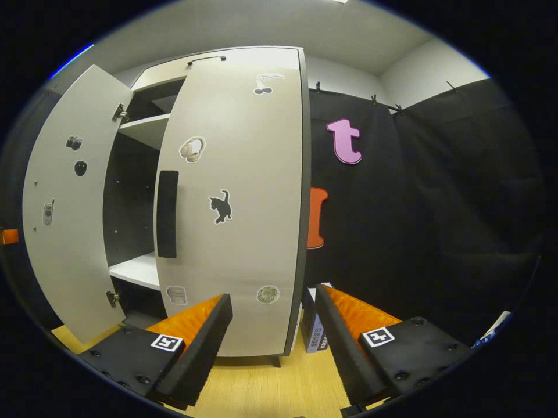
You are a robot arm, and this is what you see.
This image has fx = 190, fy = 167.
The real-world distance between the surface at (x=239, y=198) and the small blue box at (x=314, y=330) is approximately 498 mm.
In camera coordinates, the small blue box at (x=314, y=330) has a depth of 453 mm.
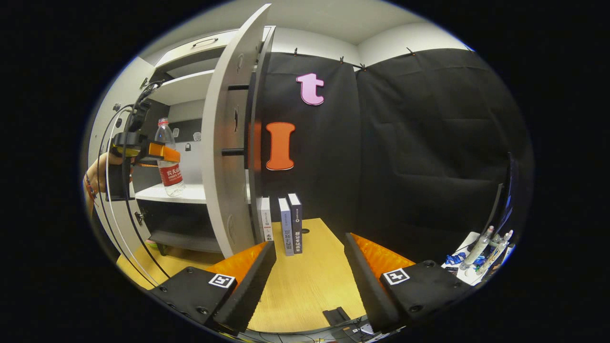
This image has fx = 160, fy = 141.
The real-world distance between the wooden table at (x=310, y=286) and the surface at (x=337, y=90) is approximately 1287 mm.
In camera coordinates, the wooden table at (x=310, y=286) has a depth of 400 mm.
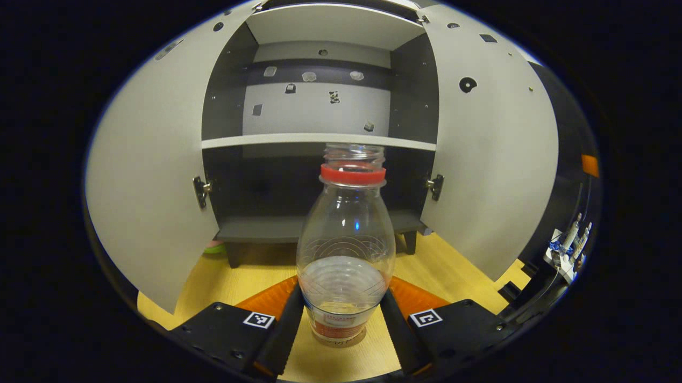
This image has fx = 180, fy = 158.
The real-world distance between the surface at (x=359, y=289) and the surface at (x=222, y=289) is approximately 352 mm.
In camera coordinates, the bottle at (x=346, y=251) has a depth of 81 mm.
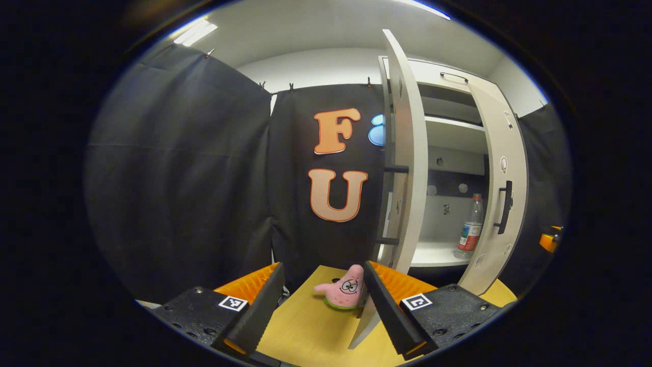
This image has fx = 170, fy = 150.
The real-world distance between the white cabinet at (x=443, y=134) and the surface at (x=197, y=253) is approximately 1072 mm.
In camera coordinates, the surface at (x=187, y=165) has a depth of 461 mm.
